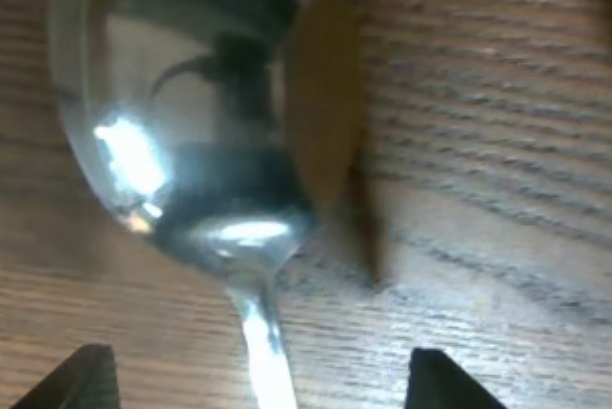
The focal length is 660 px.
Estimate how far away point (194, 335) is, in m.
0.112
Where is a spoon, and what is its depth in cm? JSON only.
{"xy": [204, 43], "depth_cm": 8.1}
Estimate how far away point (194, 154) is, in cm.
8.3
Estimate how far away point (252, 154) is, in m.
0.084
